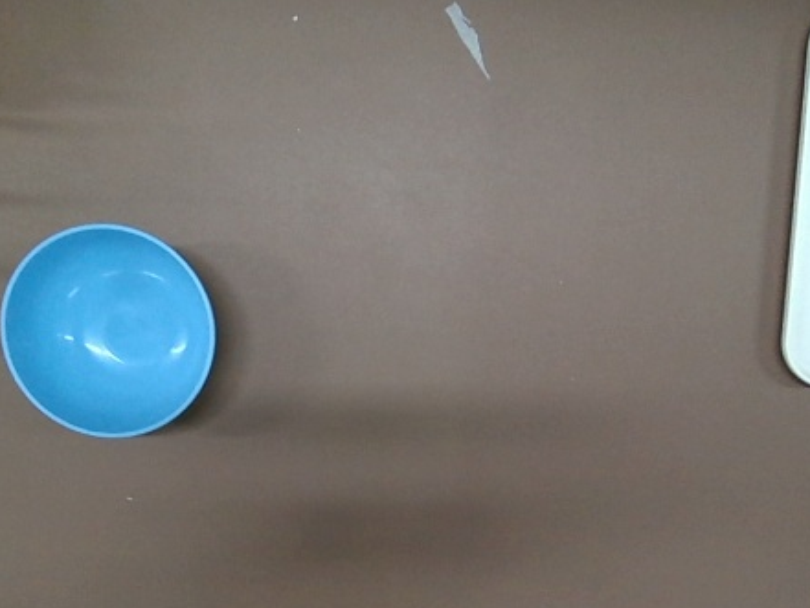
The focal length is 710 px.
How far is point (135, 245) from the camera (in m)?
0.452
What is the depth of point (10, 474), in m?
0.512
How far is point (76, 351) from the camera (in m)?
0.481
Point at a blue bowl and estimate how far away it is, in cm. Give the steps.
Pixel: (109, 327)
Endpoints: (107, 225), (107, 436)
Apparent size = 436 − 225 = 211 px
Real size ≈ 13.5 cm
Depth = focal length × real size ÷ apparent size = 710 × 13.5 ÷ 211 = 45.4 cm
